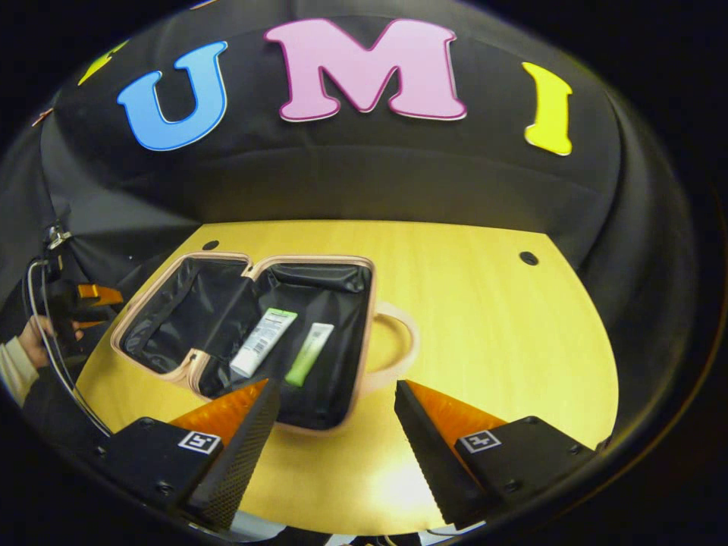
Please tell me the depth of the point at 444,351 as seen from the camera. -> It's roughly 351 mm from the lens.
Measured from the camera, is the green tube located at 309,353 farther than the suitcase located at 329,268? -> no
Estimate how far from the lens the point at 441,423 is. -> Its depth is about 88 mm.
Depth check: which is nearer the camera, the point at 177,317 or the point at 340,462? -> The point at 340,462 is closer.
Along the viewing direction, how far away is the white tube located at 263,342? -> Its depth is about 332 mm.
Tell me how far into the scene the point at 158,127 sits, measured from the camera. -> Looks like 291 mm.
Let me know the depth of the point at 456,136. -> Its depth is about 405 mm.
